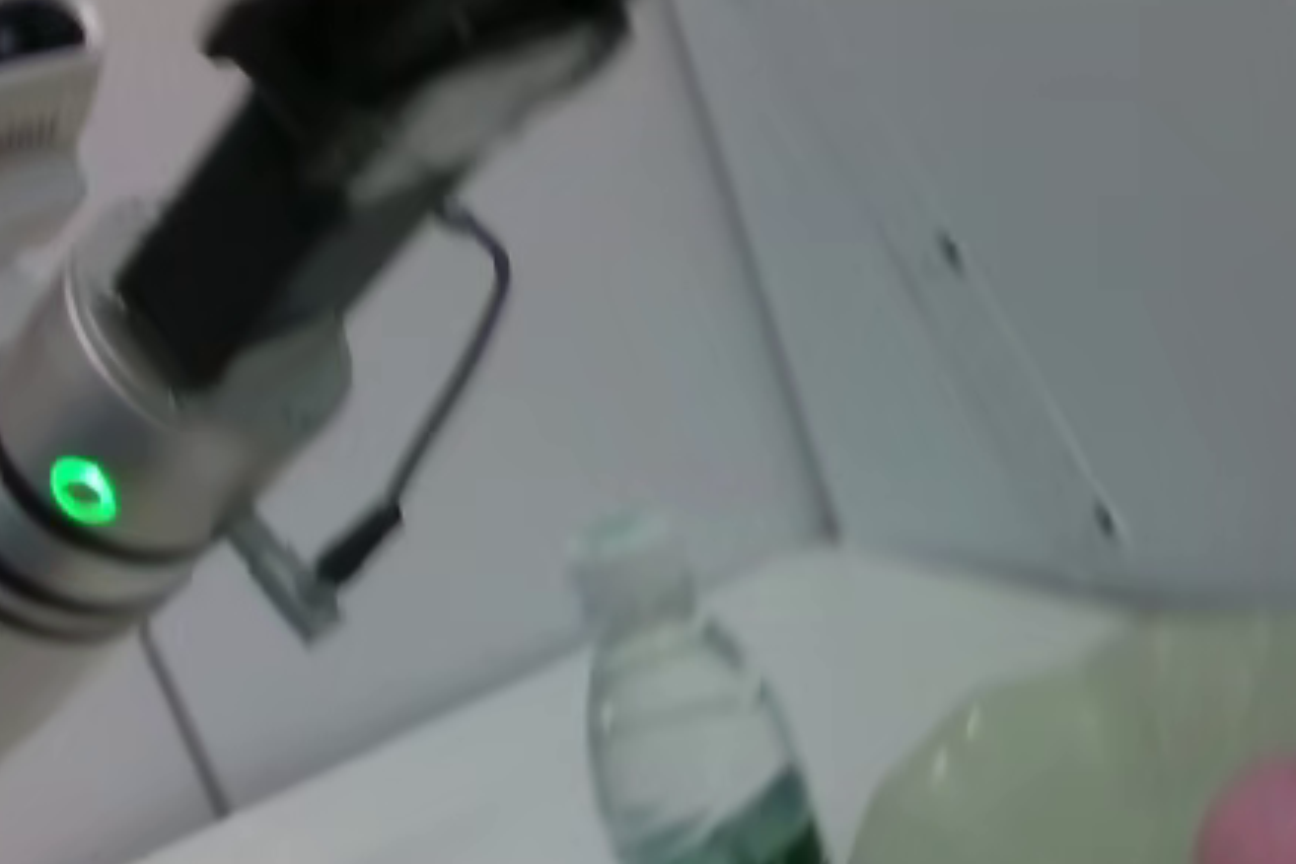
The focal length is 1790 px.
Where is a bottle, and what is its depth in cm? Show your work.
Pixel: (705, 806)
Edge pixels: (617, 846), (804, 782)
Span in the image = √((804 − 617)² + (846 − 782)²) = 198 px
Physical span ≈ 5.6 cm
Depth = focal length × physical span ÷ span in the image = 1790 × 5.6 ÷ 198 = 50.6 cm
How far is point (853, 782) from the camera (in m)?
0.723
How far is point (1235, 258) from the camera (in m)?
0.662
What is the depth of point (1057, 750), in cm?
61.3
